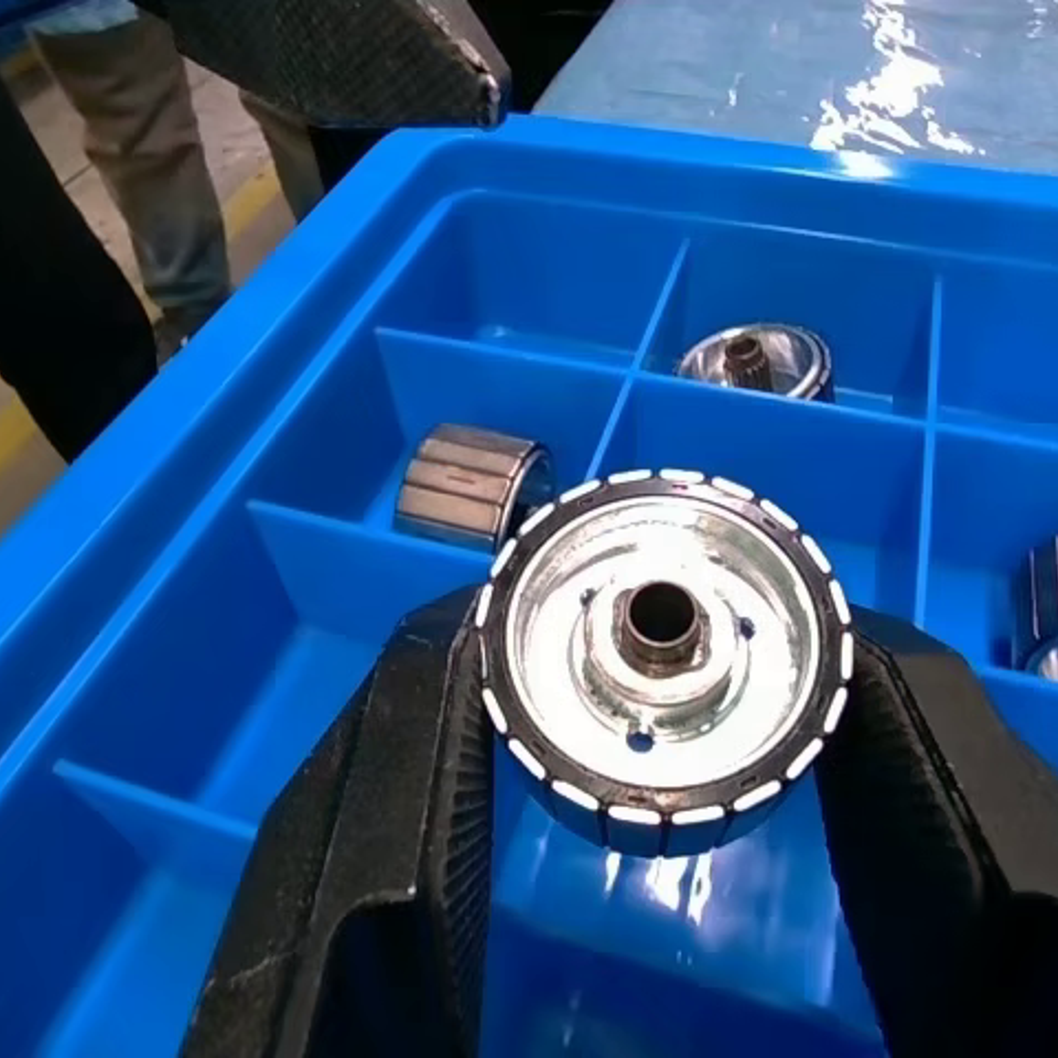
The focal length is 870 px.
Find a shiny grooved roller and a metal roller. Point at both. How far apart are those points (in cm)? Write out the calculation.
Shiny grooved roller: at (662, 618), depth ≈ 8.5 cm
Metal roller: at (477, 479), depth ≈ 15.0 cm
Offset across the image ≈ 2.9 cm
Depth offset = 15.0 - 8.5 = 6.5 cm
Distance = √(offset across the image² + depth offset²) = √(2.9² + 6.5²) = 7.1 cm
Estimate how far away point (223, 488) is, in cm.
13.8
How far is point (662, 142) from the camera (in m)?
0.18
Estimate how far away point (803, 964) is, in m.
0.12
